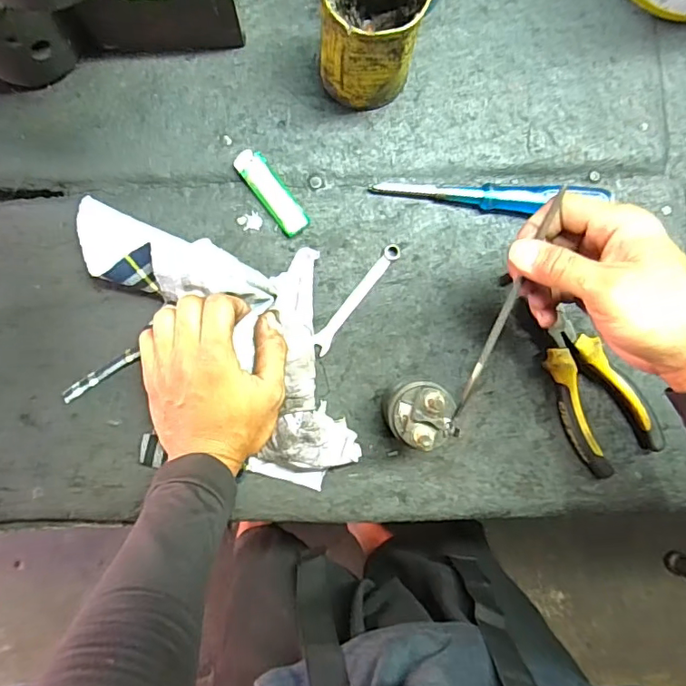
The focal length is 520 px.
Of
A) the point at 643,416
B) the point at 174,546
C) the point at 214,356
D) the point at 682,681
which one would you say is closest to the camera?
the point at 174,546

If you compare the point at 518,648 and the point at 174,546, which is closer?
the point at 174,546

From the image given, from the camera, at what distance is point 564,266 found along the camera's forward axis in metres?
0.304

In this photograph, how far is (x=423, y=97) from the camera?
0.432m

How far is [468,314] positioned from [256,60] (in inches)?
11.20

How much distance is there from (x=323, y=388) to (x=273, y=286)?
0.317 ft

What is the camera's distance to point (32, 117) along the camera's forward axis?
16.37 inches

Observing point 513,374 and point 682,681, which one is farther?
point 682,681

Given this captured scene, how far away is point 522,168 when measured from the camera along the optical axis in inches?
17.24

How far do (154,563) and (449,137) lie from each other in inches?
15.21

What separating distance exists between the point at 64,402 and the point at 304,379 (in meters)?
0.204

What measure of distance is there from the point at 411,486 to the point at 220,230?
26.7 centimetres

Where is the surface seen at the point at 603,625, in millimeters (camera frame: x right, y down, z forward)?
(641, 690, 1349)

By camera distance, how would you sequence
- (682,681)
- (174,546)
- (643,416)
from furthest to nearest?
(682,681), (643,416), (174,546)

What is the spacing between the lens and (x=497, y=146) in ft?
1.424

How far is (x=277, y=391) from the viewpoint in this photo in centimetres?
39.4

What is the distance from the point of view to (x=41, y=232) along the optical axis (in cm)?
42.1

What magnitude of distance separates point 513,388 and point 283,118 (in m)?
0.301

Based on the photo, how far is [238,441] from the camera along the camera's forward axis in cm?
38.8

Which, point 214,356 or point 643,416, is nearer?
point 214,356

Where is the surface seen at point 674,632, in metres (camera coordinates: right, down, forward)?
(0.805, 0.697, 1.336)

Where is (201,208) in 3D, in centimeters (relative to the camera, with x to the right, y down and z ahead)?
(-12.0, -11.5, 42.7)

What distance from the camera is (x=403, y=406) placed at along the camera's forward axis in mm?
376
